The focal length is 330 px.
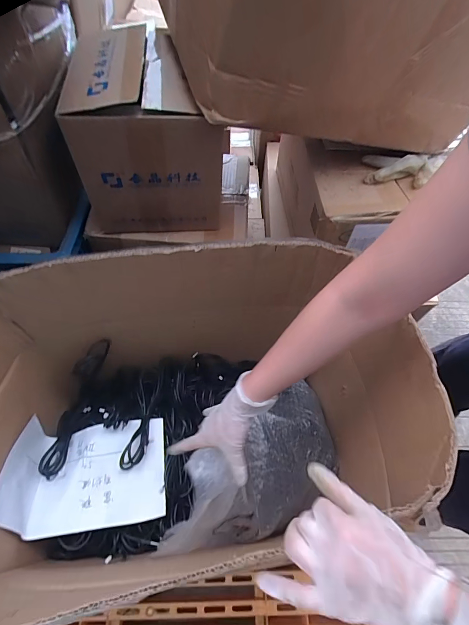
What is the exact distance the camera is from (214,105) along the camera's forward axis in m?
0.400

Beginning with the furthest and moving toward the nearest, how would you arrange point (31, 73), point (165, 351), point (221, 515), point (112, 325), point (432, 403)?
1. point (165, 351)
2. point (112, 325)
3. point (221, 515)
4. point (31, 73)
5. point (432, 403)

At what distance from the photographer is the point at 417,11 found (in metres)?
0.347

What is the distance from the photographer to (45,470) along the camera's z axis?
0.560 m

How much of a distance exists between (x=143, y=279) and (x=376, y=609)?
43.2cm

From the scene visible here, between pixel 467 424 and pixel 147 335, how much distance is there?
950mm

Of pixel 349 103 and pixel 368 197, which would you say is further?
pixel 368 197

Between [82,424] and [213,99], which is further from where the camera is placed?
[82,424]

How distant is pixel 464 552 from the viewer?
0.807 m

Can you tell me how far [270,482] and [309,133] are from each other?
0.530m

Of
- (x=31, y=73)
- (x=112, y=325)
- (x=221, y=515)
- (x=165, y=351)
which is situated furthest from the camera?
(x=165, y=351)

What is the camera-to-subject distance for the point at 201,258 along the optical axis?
0.458 meters

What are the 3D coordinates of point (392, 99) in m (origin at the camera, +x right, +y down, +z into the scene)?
(0.207, -0.278, 0.437)

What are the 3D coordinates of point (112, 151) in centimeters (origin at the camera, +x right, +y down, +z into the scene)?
(-16.8, -22.3, 46.1)

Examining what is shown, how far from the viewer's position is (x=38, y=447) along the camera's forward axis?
0.590 meters

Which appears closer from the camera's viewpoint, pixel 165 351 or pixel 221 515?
pixel 221 515

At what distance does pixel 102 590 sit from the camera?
1.258 feet

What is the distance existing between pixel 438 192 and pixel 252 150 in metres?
0.822

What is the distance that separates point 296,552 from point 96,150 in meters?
0.517

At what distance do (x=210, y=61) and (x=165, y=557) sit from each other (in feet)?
2.164

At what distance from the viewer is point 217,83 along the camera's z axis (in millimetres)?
377

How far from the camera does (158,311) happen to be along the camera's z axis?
574 mm

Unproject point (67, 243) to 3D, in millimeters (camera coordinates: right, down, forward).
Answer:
(-303, -125, 606)
